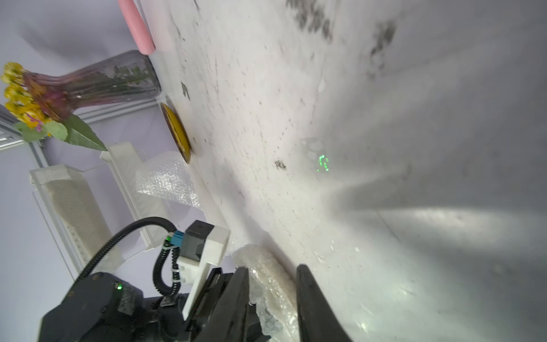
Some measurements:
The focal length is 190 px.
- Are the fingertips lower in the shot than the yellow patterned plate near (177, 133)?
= yes
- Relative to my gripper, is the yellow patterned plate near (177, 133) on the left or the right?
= left
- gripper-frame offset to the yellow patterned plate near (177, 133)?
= left by 21.4 cm / down by 3.9 cm / forward by 36.1 cm
